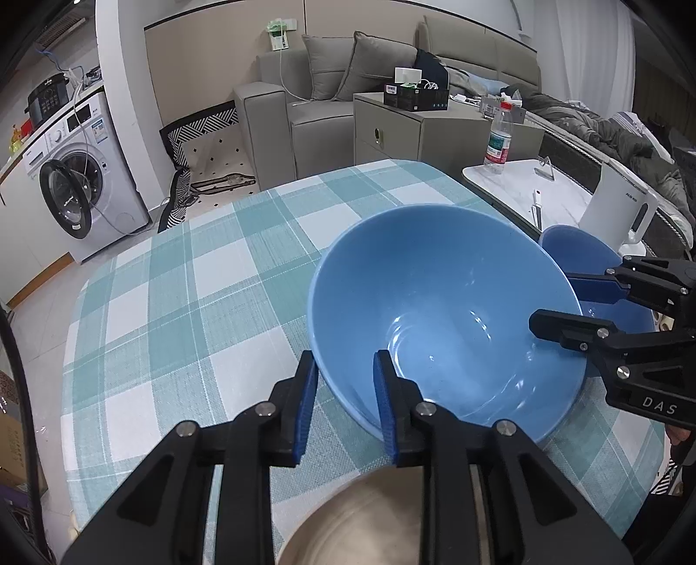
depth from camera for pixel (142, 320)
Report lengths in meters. 0.247 meters
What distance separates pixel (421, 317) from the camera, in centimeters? 20.4 centimeters
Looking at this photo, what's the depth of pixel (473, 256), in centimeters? 18.9 centimeters
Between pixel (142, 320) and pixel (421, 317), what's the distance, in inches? 12.0 inches
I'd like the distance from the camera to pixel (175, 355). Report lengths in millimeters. 221 millimeters
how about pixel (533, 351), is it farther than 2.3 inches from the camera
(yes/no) yes
